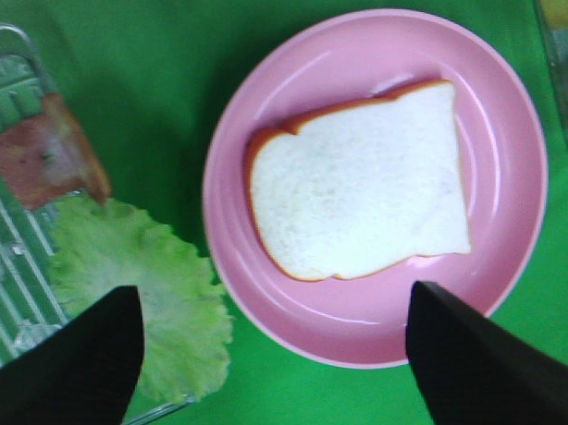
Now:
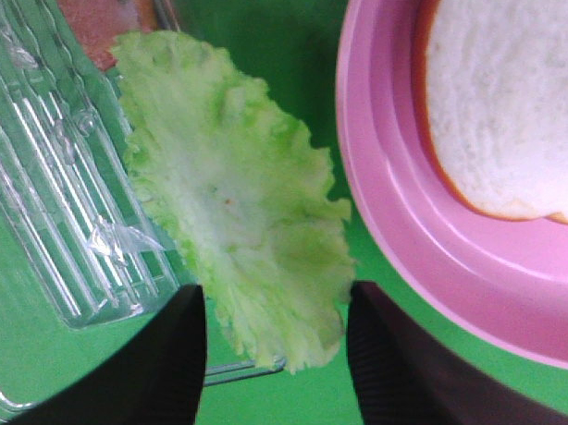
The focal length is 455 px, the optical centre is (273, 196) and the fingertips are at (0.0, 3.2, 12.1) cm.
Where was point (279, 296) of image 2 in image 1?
[185, 350]
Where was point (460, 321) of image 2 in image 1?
[299, 351]
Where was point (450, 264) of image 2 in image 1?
[284, 314]
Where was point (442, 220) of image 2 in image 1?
[276, 287]
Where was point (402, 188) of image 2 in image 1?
[250, 270]
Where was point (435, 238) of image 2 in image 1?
[273, 299]
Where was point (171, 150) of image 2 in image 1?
[100, 264]
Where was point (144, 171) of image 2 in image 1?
[66, 280]
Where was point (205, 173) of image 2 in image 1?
[129, 277]
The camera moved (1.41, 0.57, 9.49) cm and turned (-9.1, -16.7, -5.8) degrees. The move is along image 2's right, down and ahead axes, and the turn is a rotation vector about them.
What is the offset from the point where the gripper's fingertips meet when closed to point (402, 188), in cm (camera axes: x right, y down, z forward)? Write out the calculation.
In image 1: (250, 270)
Lens distortion: small
Corrected for the turn = (250, 270) rotated by (9.1, 16.7, 5.8) degrees = (380, 202)
Parallax in x = 380 - 402 = -22 px
Pixels from centre = 380 - 273 = 107 px
Depth = (focal length · move right - pixels from centre · move ahead) / parallax = (455 · 1.41 - 107 · 9.49) / (-22) = (641.55 - 1015.43) / (-22) = -373.88 / (-22) = 17.0 cm
Right of the camera = (x - centre x) · depth / focal length = (402 - 273) · 17.0 / 455 = 4.8 cm
Down from the camera = (y - centre y) · depth / focal length = (188 - 196) · 17.0 / 455 = -0.3 cm
Offset = (right, down, depth) - fingertips = (4.8, -0.3, 17.0) - (0.0, 3.2, 12.1) = (4.8, -3.5, 4.9) cm
Between the fingers? no
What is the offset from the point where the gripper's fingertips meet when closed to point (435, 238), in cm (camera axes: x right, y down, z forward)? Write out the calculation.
In image 1: (273, 299)
Lens distortion: small
Corrected for the turn = (273, 299) rotated by (9.1, 16.7, 5.8) degrees = (401, 234)
Parallax in x = 401 - 435 = -34 px
Pixels from centre = 401 - 273 = 128 px
Depth = (focal length · move right - pixels from centre · move ahead) / parallax = (455 · 1.41 - 128 · 9.49) / (-34) = (641.55 - 1214.72) / (-34) = -573.17 / (-34) = 16.9 cm
Right of the camera = (x - centre x) · depth / focal length = (435 - 273) · 16.9 / 455 = 6.0 cm
Down from the camera = (y - centre y) · depth / focal length = (238 - 196) · 16.9 / 455 = 1.6 cm
Offset = (right, down, depth) - fingertips = (6.0, 1.6, 16.9) - (0.0, 3.2, 12.1) = (6.0, -1.6, 4.8) cm
Between the fingers? no
